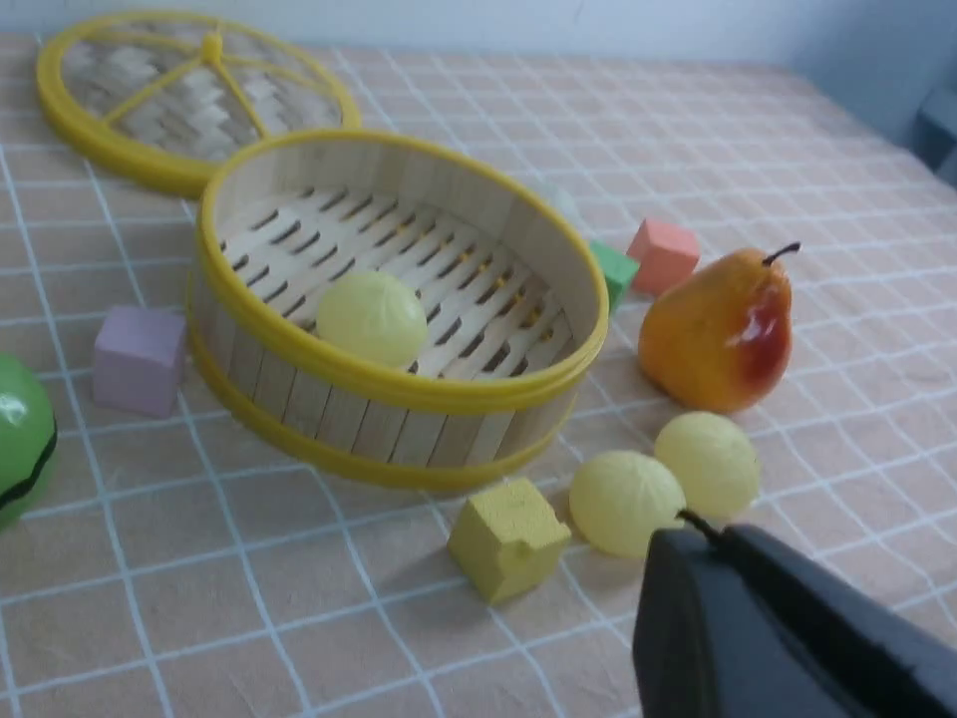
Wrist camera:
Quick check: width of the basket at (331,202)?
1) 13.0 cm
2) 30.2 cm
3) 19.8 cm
3
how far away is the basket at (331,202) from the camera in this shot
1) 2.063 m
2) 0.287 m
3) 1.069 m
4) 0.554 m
4
